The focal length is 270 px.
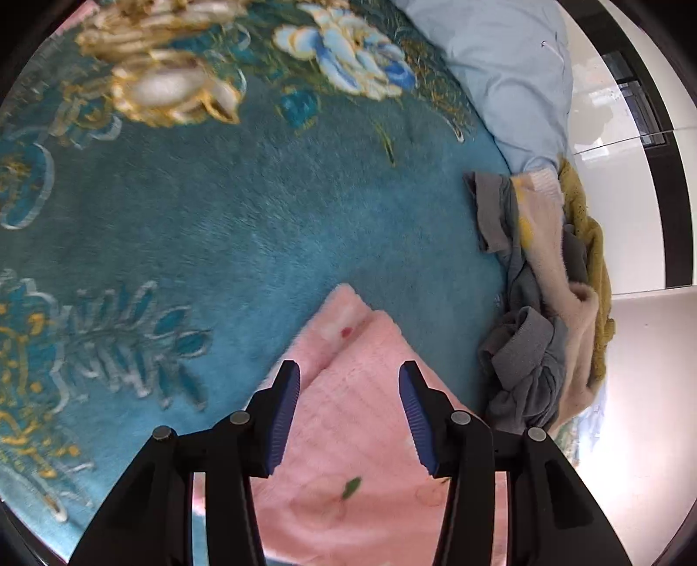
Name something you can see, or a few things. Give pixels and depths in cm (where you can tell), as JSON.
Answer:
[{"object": "teal floral blanket", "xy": [218, 227], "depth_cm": 13.7}, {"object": "pink fleece garment", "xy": [349, 436]}, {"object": "pale blue pillow", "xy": [501, 74]}]

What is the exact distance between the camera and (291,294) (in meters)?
0.157

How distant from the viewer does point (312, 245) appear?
16.7 centimetres

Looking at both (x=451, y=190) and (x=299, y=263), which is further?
(x=451, y=190)

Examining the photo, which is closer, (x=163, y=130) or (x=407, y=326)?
(x=163, y=130)

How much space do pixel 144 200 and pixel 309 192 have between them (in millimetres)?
107

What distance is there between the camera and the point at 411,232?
0.213m

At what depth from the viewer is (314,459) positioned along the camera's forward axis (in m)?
0.146

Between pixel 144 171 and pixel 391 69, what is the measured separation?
0.291 metres

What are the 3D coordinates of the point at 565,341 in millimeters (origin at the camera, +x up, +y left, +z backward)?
(-51, -249, -226)

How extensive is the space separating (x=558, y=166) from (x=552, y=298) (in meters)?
0.307

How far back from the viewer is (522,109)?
310 mm

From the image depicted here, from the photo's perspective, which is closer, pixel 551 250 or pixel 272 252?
pixel 272 252

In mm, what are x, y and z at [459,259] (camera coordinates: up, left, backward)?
(36, -112, -247)

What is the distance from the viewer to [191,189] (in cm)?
12.9

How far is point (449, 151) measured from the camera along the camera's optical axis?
0.263 m

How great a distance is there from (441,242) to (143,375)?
25.1cm

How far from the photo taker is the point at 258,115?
15.2 cm
